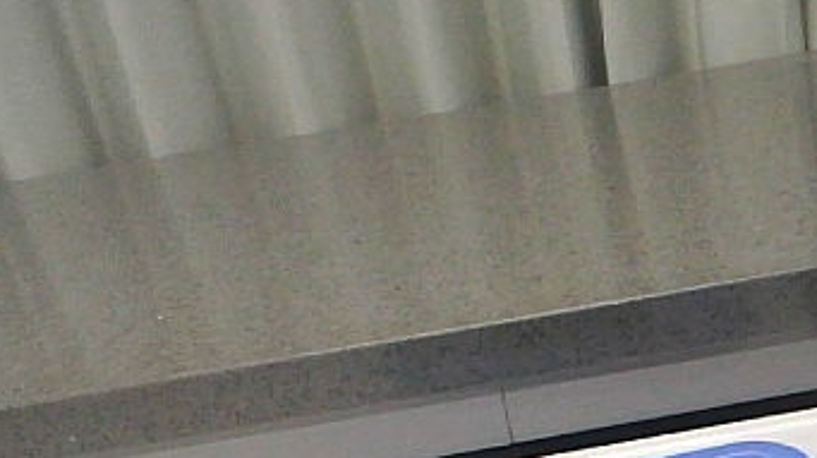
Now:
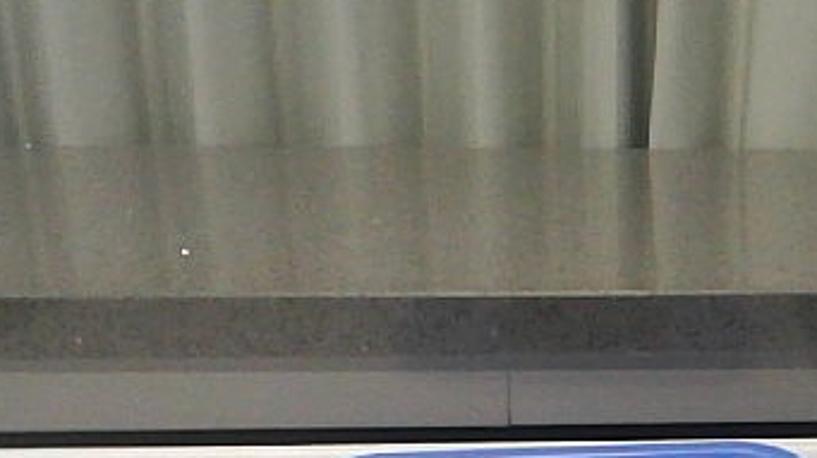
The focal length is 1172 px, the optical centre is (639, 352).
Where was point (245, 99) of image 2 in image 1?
[192, 103]
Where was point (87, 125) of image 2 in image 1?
[39, 157]
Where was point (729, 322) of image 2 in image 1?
[714, 312]
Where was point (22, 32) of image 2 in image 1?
out of view
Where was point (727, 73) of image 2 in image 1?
out of view
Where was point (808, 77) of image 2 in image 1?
out of view
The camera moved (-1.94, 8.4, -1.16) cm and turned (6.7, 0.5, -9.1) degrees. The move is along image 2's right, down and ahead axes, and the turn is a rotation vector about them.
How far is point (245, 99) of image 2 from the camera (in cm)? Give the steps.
Same point in image 1: (192, 103)
Lens distortion: small
Corrected for the turn = (192, 103) rotated by (-6.7, -0.5, 9.1) degrees = (223, 176)
Disparity in y = 176 - 99 = 77 px
Pixels from centre = 176 - 352 = -176 px
Depth = (focal length × move down - pixels from centre × move ahead) / disparity = (1172 × 8.4 - (-176) × (-1.16)) / 77 = (9844.8 - 204.16) / 77 = 9640.64 / 77 = 125.2 cm
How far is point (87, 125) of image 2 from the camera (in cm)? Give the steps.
Same point in image 1: (39, 157)
Lens distortion: small
Corrected for the turn = (39, 157) rotated by (-6.7, -0.5, 9.1) degrees = (64, 203)
Disparity in y = 203 - 125 = 78 px
Pixels from centre = 203 - 352 = -149 px
Depth = (focal length × move down - pixels from centre × move ahead) / disparity = (1172 × 8.4 - (-149) × (-1.16)) / 78 = (9844.8 - 172.84) / 78 = 9671.96 / 78 = 124.0 cm
